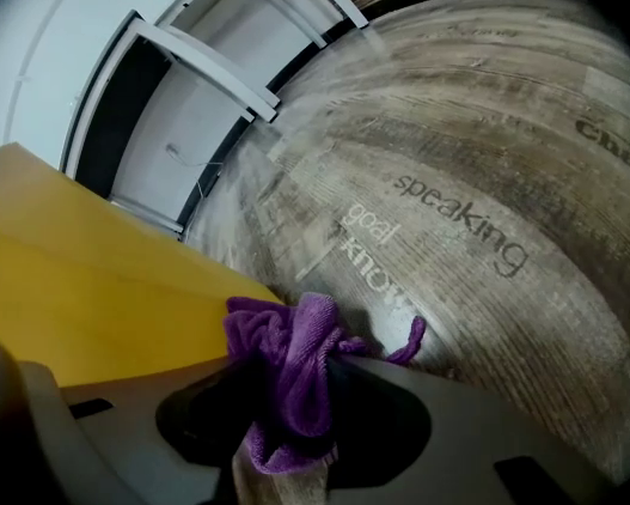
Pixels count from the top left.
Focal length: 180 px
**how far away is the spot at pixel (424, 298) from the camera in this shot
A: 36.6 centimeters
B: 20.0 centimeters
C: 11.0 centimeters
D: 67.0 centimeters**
C

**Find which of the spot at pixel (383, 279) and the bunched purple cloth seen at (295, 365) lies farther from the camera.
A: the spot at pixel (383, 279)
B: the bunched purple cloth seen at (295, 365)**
A

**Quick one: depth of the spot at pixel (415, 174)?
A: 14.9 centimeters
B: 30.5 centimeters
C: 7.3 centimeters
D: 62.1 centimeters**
A

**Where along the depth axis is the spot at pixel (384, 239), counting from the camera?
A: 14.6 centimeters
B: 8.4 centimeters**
A

